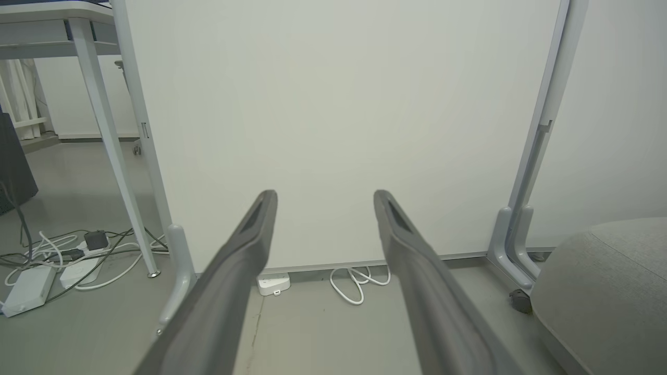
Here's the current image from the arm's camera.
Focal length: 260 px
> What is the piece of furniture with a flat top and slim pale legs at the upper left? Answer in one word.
Table
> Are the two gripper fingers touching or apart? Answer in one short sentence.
The gripper fingers are apart.
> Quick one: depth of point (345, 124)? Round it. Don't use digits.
sixty-two centimetres
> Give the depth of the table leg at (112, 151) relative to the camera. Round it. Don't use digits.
seventy centimetres
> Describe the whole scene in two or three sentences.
A low view across a grey floor shows a large white panel on a grey frame, with two grey gripper fingers reaching in from the bottom. On the left, a tangle of cables and white power strips lies on the floor by a table. A rounded, light grey upholstered piece sits at the lower right.
